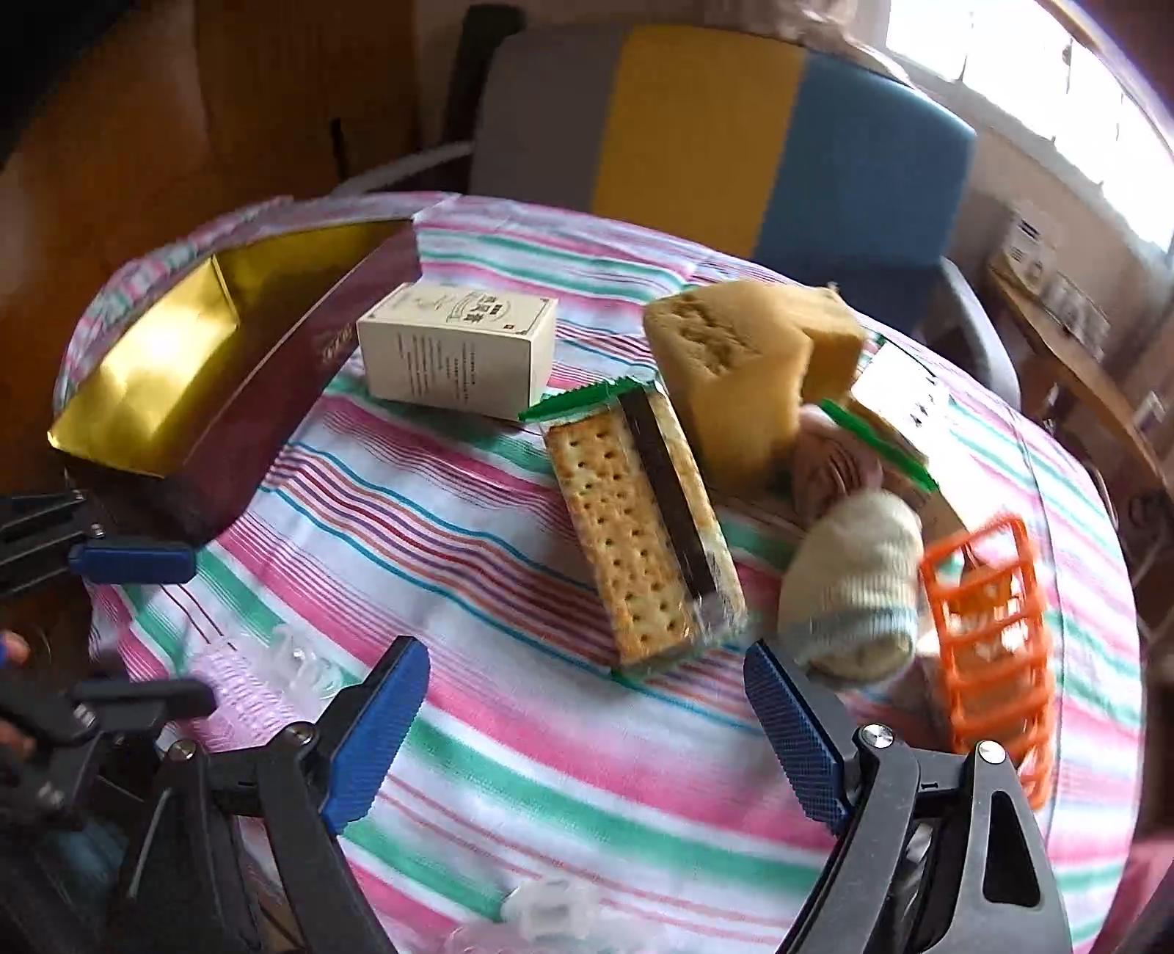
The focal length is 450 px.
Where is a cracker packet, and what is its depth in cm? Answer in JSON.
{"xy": [625, 468], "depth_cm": 15.0}
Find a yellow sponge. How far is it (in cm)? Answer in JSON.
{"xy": [731, 359], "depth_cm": 16.0}
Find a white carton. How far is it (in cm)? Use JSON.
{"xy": [442, 346], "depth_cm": 19.7}
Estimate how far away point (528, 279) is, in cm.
31.9
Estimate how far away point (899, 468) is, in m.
0.155
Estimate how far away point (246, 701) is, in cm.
13.4
